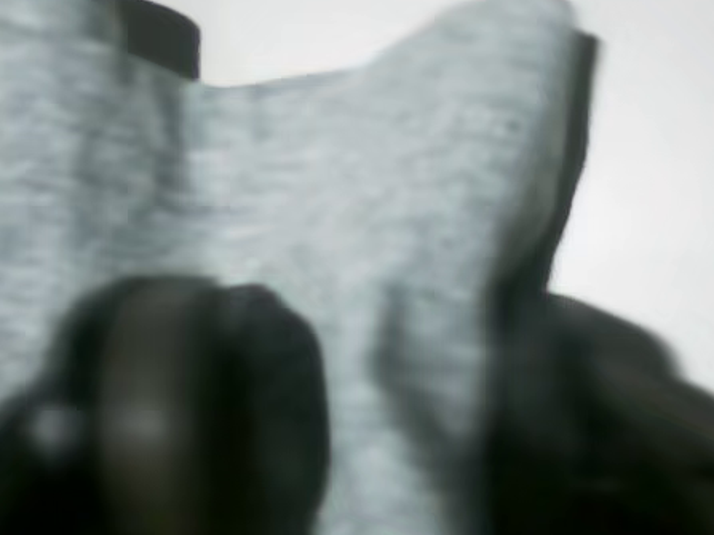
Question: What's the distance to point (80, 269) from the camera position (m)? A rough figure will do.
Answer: roughly 0.11 metres

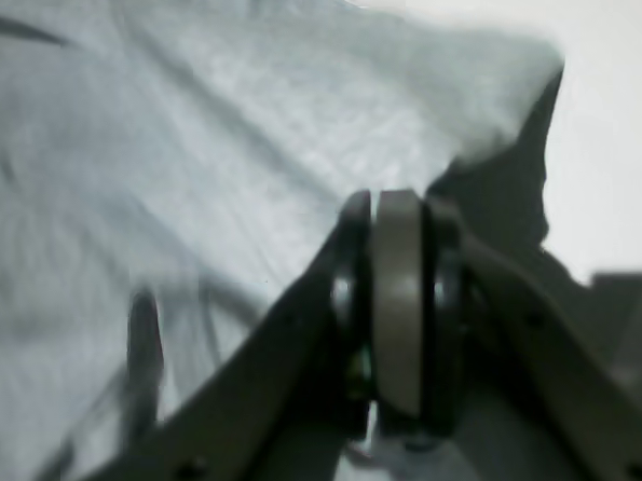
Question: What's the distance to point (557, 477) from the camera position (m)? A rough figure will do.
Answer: roughly 0.06 metres

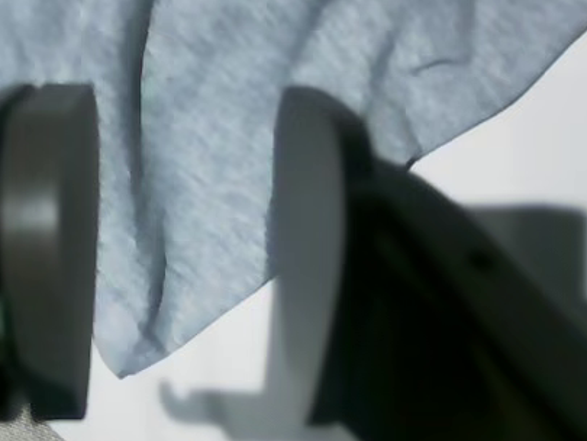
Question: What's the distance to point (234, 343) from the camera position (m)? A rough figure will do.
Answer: roughly 0.27 metres

